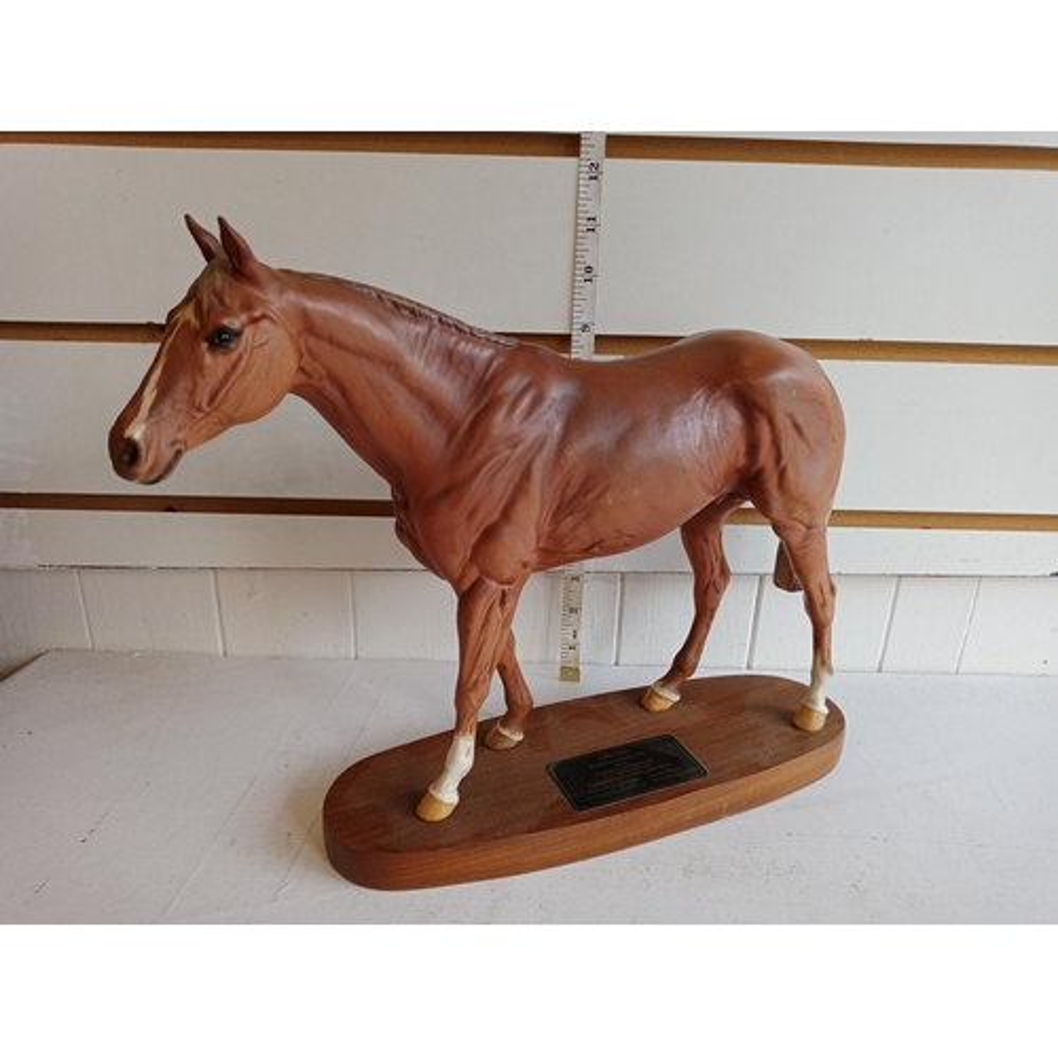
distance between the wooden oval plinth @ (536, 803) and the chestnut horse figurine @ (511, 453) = 181 millimetres
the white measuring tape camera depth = 604 millimetres
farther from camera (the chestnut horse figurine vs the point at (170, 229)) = the point at (170, 229)
